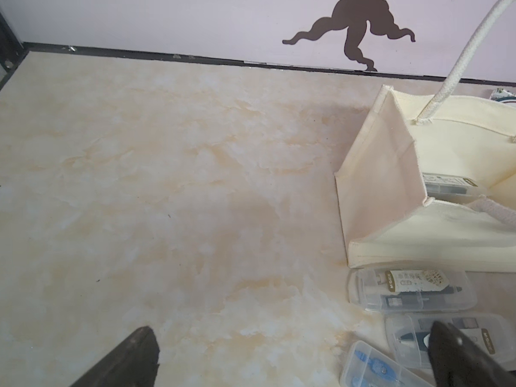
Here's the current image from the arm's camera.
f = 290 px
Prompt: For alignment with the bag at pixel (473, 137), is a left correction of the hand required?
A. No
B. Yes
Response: A. No

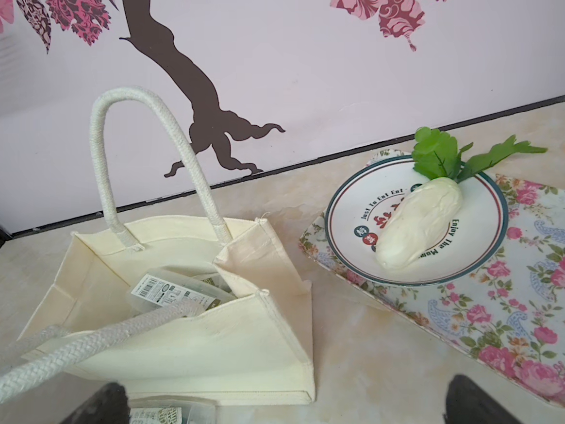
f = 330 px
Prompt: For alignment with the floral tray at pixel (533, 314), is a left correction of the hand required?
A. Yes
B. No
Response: B. No

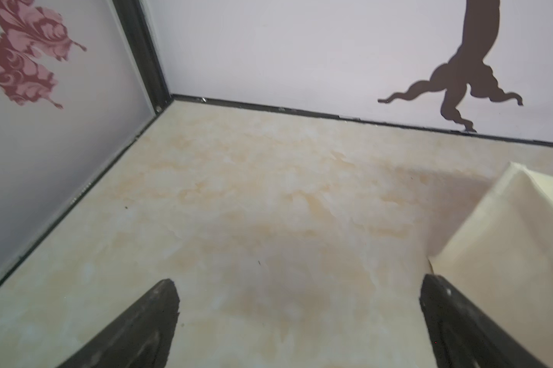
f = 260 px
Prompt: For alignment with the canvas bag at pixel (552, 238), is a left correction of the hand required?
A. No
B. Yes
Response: A. No

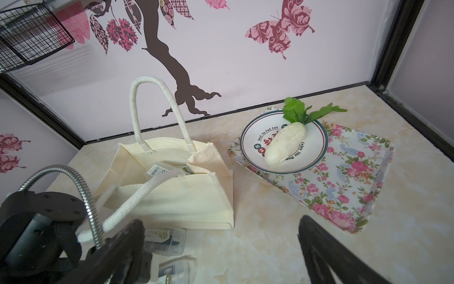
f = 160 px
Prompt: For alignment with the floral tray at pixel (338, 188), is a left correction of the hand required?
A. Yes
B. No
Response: B. No

